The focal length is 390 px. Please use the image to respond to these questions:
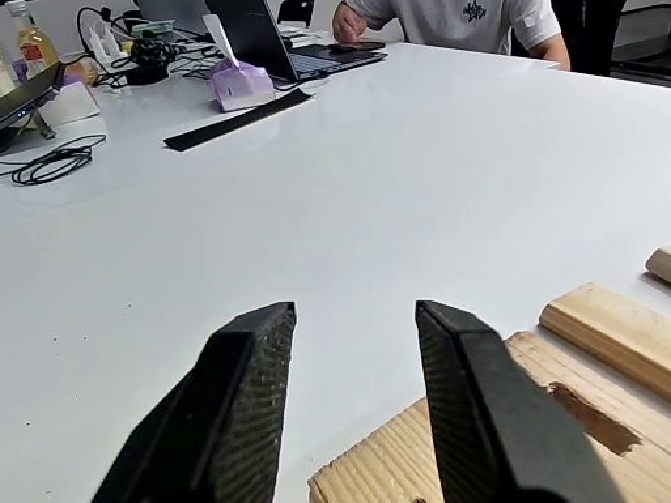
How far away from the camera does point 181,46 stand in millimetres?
1187

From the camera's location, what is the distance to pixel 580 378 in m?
0.18

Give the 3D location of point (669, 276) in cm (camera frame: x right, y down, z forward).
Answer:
(21.9, 1.6, 25.6)

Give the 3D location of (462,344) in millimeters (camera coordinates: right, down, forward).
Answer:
(23, 17, 70)

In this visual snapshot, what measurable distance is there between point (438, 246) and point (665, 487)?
0.21m

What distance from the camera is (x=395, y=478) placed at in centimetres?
15.4

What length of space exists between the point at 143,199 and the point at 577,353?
44.5cm

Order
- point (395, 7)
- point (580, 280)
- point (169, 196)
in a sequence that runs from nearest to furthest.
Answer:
1. point (580, 280)
2. point (169, 196)
3. point (395, 7)

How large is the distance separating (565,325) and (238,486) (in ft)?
0.72

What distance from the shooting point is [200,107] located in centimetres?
76.3

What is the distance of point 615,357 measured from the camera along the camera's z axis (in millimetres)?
199

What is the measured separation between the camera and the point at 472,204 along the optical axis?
37.6 centimetres

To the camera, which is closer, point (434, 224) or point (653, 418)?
point (653, 418)

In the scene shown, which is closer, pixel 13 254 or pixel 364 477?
pixel 364 477

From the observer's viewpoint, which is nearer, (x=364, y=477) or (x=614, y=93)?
(x=364, y=477)

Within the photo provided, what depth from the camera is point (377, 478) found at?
154 mm

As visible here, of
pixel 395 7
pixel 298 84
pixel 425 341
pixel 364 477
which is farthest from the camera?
pixel 395 7

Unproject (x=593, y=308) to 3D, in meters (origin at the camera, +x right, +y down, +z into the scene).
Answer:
(0.144, 0.032, 0.218)

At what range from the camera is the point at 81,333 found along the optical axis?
28.5 centimetres

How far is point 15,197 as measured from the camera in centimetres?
50.3

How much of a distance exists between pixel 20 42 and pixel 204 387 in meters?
1.11

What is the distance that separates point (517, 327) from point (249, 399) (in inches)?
8.80

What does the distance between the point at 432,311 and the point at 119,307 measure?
0.29 m
